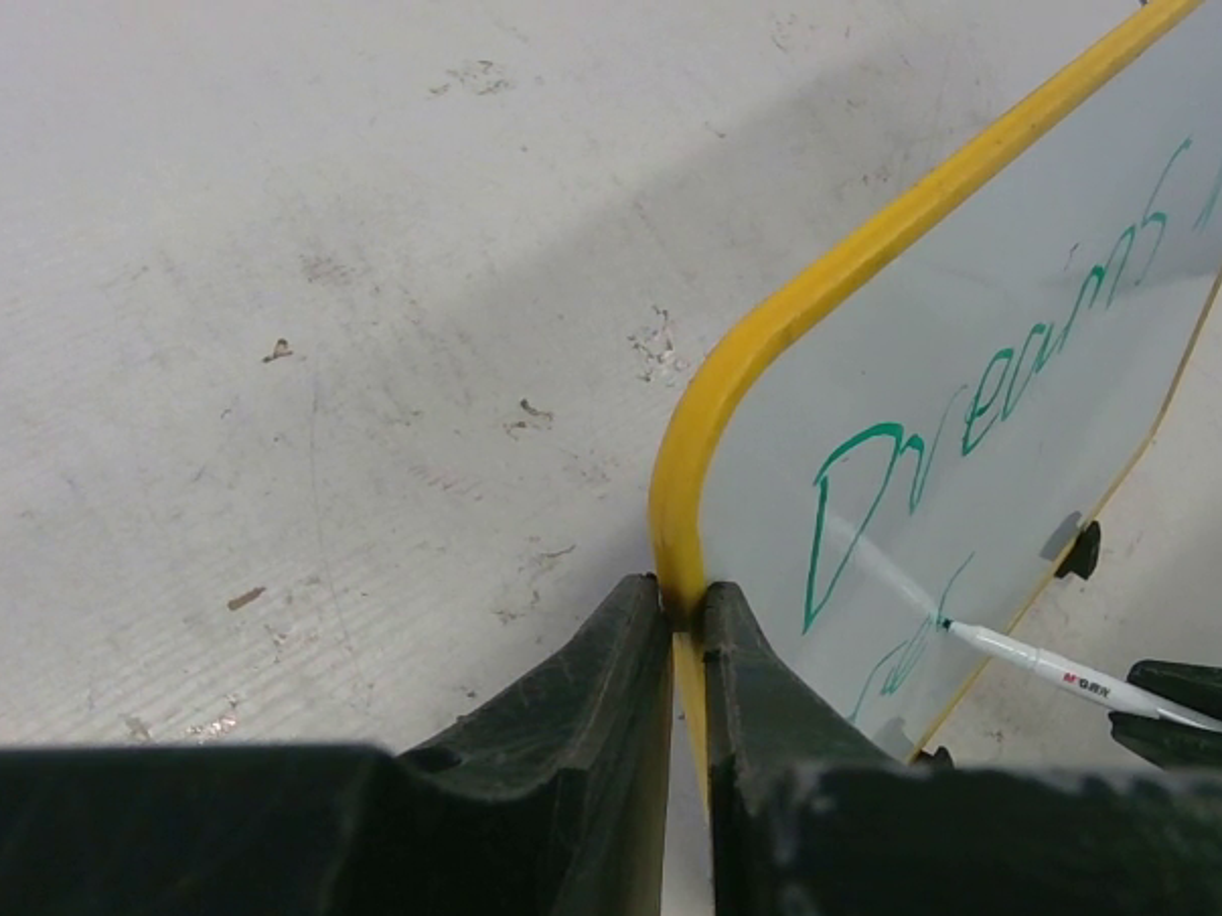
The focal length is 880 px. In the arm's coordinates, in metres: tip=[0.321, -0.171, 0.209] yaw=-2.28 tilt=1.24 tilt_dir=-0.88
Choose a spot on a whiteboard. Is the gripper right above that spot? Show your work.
Whiteboard: at (996, 304)
Where the gripper would land: (471, 694)
Error right in the image ≈ 0.068 m
Error up in the image ≈ 0.069 m
Image right, in the arm's axes = (cos(yaw), sin(yaw)) = (cos(-2.28), sin(-2.28)) = (-0.651, -0.759)
Image up, in the arm's axes = (-sin(yaw), cos(yaw)) = (0.759, -0.651)
Move = error right × image right + error up × image up = 0.068 × (-0.651, -0.759) + 0.069 × (0.759, -0.651) = (0.008, -0.097) m
Goal = tip + move = (0.321, -0.171) + (0.008, -0.097) = (0.329, -0.268) m
Distance to move = √(0.008² + (-0.097)²) = 0.097 m
Lined up (within 0.02 m)? 0.097 ≥ 0.02, so no
